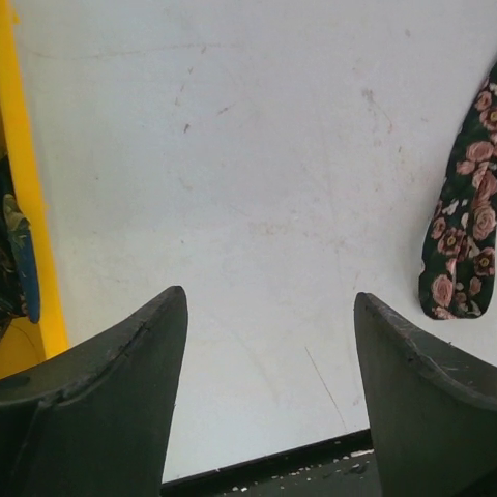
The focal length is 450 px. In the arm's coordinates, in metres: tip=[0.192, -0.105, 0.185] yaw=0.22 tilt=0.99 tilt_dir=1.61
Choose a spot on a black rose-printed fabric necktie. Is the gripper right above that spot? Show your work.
Black rose-printed fabric necktie: at (455, 290)
Where the gripper would land: (204, 294)
Gap right in the picture ~ 0.186 m
Gap up in the picture ~ 0.001 m
Picture right, in the arm's axes = (cos(yaw), sin(yaw)) = (cos(0.22), sin(0.22)) = (0.976, 0.218)
Picture up, in the arm's axes = (-sin(yaw), cos(yaw)) = (-0.218, 0.976)
Move = gap right * picture right + gap up * picture up = 0.186 * (0.976, 0.218) + 0.001 * (-0.218, 0.976) = (0.181, 0.042) m
Goal = tip + move = (0.192, -0.105) + (0.181, 0.042) = (0.373, -0.063) m
Distance to move = sqrt(0.181**2 + 0.042**2) = 0.186 m
Lined up (within 0.02 m)? 0.186 >= 0.02, so no
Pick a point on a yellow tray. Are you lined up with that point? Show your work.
Yellow tray: at (24, 347)
Where the gripper would land: (204, 294)
Gap right in the picture ~ -0.116 m
Gap up in the picture ~ -0.032 m
Picture right, in the arm's axes = (cos(yaw), sin(yaw)) = (cos(0.22), sin(0.22)) = (0.976, 0.218)
Picture up, in the arm's axes = (-sin(yaw), cos(yaw)) = (-0.218, 0.976)
Move = gap right * picture right + gap up * picture up = -0.116 * (0.976, 0.218) + (-0.032) * (-0.218, 0.976) = (-0.106, -0.057) m
Goal = tip + move = (0.192, -0.105) + (-0.106, -0.057) = (0.086, -0.162) m
Distance to move = sqrt((-0.106)**2 + (-0.057)**2) = 0.120 m
Lined up (within 0.02 m)? 0.120 >= 0.02, so no
